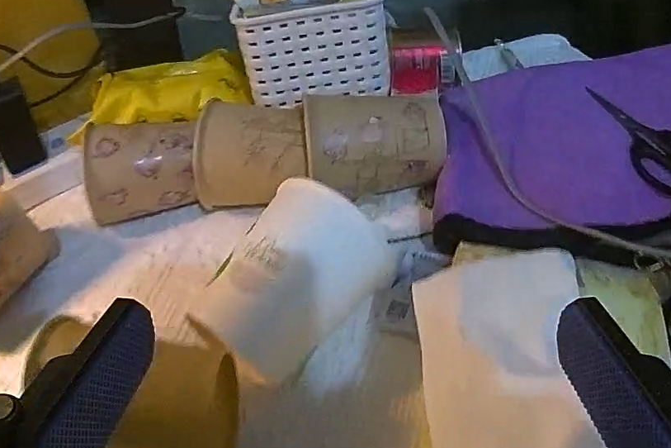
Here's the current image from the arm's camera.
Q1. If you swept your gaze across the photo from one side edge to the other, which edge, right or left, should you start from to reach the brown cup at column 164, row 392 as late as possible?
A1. right

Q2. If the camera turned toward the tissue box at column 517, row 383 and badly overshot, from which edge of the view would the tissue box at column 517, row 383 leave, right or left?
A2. left

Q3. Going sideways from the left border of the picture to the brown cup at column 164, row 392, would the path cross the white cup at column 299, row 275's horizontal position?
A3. no

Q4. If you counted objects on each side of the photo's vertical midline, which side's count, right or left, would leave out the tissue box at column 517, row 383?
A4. left

